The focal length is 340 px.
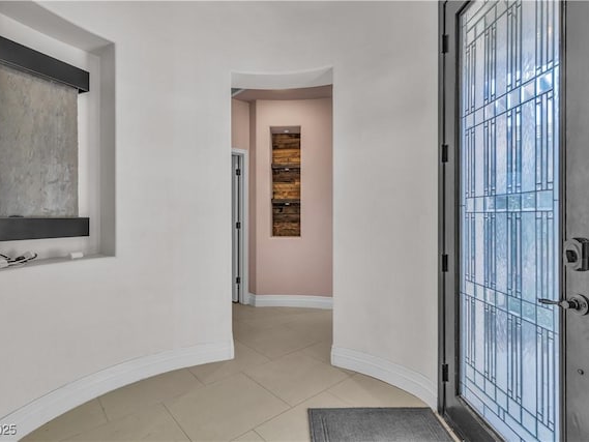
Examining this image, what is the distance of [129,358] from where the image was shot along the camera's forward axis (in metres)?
2.48

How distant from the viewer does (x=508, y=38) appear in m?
1.57

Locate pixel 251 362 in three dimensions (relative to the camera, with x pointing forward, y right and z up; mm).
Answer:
(2824, -360, -1173)

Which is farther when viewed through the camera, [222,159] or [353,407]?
[222,159]

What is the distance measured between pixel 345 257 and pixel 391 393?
1015 millimetres

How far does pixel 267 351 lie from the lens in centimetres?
307

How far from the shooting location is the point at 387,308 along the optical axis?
249 cm

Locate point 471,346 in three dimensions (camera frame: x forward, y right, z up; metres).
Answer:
(1.87, 0.96, -0.68)

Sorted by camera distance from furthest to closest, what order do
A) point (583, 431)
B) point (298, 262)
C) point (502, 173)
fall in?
point (298, 262) > point (502, 173) > point (583, 431)

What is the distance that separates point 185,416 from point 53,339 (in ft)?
3.05

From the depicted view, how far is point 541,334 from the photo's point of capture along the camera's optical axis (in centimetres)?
139

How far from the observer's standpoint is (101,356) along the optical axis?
2.32 metres

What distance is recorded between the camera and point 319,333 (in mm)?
3556

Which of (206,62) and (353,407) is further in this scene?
(206,62)

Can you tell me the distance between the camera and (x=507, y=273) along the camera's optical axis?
1.59 meters

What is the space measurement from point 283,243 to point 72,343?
9.41ft

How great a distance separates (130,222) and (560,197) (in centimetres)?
248

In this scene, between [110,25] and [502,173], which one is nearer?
[502,173]

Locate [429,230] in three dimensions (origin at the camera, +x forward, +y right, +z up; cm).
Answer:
(219, 86, -6)

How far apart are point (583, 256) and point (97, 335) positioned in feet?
8.68

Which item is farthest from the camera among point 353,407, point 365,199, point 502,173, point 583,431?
point 365,199

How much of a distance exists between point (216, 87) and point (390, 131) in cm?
148

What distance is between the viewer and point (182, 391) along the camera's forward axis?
235cm
